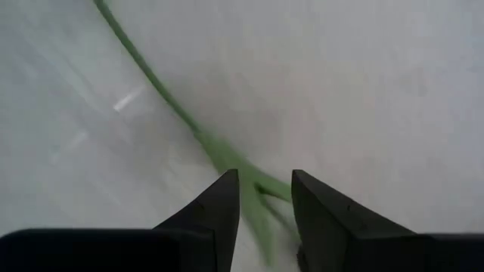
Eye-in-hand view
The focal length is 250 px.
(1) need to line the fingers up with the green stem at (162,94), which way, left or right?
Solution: I'd say left.
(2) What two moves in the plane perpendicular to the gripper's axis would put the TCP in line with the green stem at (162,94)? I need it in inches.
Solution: Shift 2.4 inches left and 1.1 inches up.
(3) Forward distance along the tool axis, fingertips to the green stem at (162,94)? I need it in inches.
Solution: About 2.1 inches, forward only.
